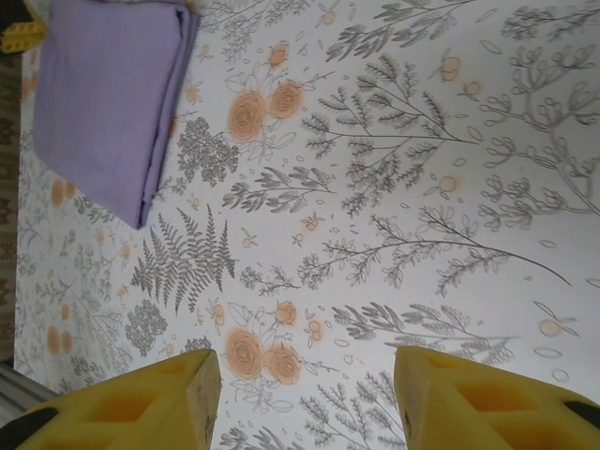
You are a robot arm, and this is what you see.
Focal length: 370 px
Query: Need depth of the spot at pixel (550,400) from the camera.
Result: approx. 63 millimetres
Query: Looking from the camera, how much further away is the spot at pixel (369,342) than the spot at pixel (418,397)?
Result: approx. 157 millimetres
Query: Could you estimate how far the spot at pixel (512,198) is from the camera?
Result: approx. 191 millimetres
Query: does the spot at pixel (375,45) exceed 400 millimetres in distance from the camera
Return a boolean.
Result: false
